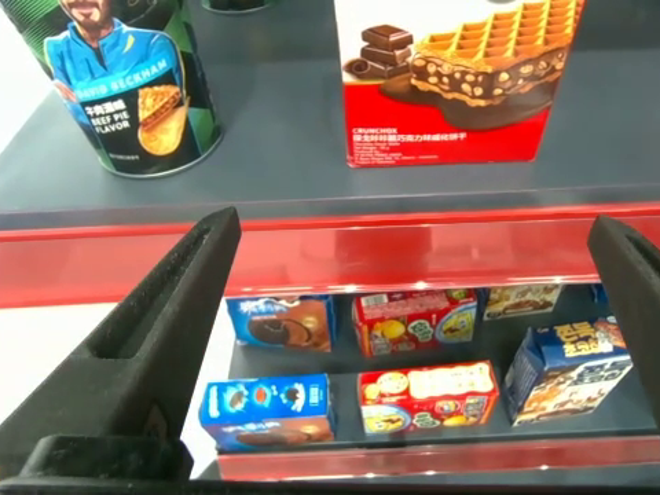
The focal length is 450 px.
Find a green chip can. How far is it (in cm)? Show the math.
Location: (110, 46)
Endpoints: (59, 94), (197, 56)
Apparent size = √((197 − 59)² + (94 − 56)²) = 143 px
Real size ≈ 6.2 cm
Depth = focal length × real size ÷ apparent size = 450 × 6.2 ÷ 143 = 19.5 cm
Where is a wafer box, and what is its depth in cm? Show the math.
Location: (455, 62)
Endpoints: (344, 83), (558, 83)
Apparent size = 558 − 344 = 214 px
Real size ≈ 9.2 cm
Depth = focal length × real size ÷ apparent size = 450 × 9.2 ÷ 214 = 19.3 cm
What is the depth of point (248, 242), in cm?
21.3
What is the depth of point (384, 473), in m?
0.53
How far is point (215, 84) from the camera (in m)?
0.28
